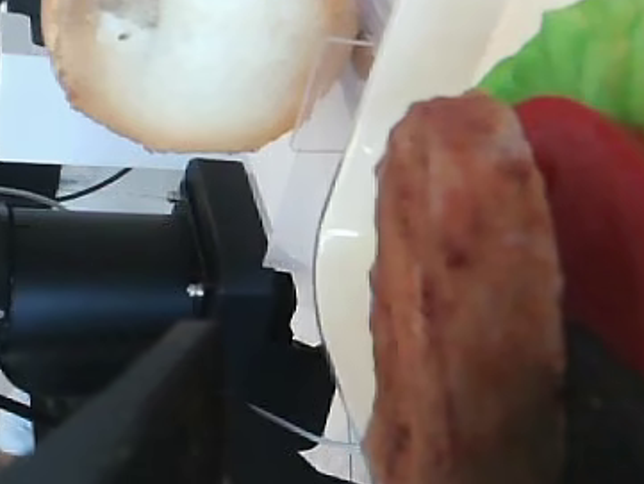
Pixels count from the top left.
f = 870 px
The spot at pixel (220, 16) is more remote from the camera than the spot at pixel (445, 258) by 15.7 centimeters.
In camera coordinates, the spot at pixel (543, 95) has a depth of 16.5 centimeters.
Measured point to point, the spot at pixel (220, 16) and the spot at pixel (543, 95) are 13.6 centimeters apart.
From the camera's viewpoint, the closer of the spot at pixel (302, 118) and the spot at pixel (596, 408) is the spot at pixel (596, 408).
